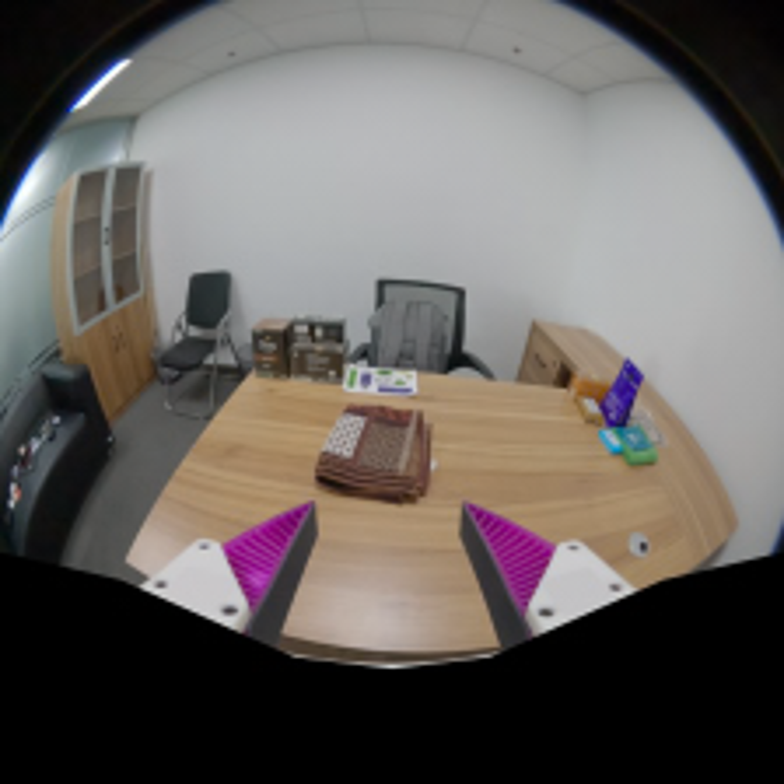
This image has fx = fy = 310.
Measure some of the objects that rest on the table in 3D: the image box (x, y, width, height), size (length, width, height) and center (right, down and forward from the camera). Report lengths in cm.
1. brown folded cloth: [315, 406, 115, 94]; [19.3, 18.5, 5.3]; [-2.3, 11.3, 56.3] cm

